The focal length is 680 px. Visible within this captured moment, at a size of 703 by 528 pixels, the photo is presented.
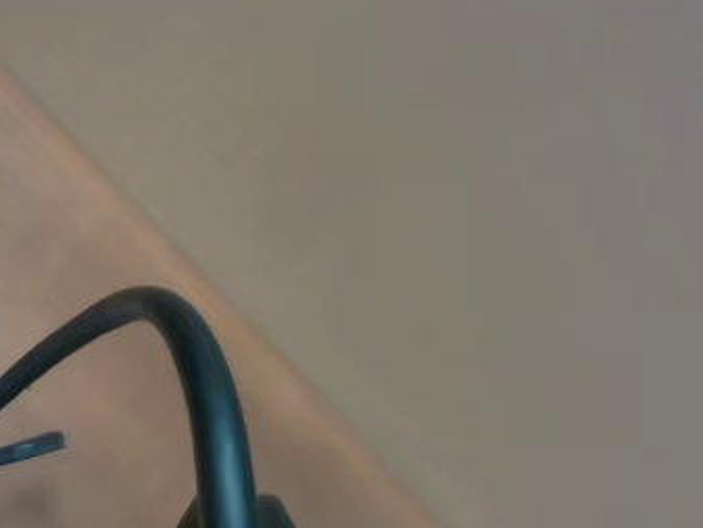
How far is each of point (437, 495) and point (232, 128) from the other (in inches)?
14.54

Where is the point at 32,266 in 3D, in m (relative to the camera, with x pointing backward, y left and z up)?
(-0.444, 0.223, -0.001)

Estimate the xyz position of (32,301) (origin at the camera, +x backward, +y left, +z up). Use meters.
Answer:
(-0.431, 0.216, -0.025)

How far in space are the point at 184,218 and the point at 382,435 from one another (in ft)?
0.834

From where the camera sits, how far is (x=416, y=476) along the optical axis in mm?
611

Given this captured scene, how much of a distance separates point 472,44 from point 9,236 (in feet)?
1.070

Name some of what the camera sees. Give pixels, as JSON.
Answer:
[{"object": "cable", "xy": [199, 362]}]

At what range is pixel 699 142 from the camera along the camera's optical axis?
1.356 ft

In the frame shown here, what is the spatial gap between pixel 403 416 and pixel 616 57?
317 millimetres

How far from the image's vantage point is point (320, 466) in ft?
1.817

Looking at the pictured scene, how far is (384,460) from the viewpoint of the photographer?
2.007 ft

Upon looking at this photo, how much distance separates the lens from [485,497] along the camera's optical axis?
0.601m

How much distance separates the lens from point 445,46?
0.419 meters

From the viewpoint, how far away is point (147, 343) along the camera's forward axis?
1.585ft

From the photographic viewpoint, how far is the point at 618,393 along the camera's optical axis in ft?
1.678

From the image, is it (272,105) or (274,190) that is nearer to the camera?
(272,105)

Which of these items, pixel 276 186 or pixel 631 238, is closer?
pixel 631 238

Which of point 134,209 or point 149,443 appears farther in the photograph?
point 134,209
